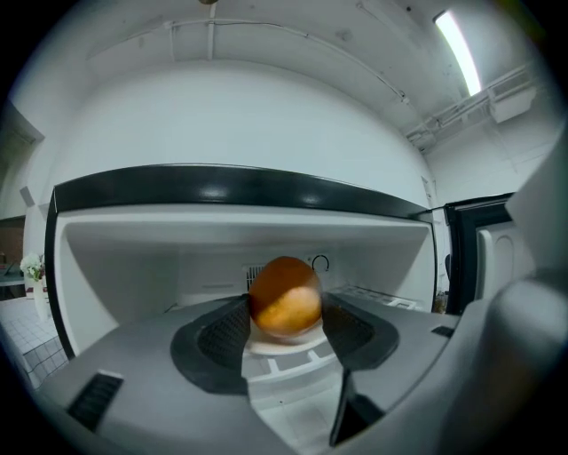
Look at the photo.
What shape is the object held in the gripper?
It is rounded, roughly like a ball.
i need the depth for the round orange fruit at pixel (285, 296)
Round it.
That's 9 cm.
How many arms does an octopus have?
Eight arms
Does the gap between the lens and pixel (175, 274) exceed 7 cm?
Yes
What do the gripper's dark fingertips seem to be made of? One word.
Rubber
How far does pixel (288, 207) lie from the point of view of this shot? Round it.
About 6 cm from the camera.
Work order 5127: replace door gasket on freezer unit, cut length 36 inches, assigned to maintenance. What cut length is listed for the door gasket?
36 inches
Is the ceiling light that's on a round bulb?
No, it's a long tube.
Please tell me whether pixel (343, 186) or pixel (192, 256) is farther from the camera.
Pixel (192, 256), I'd say.
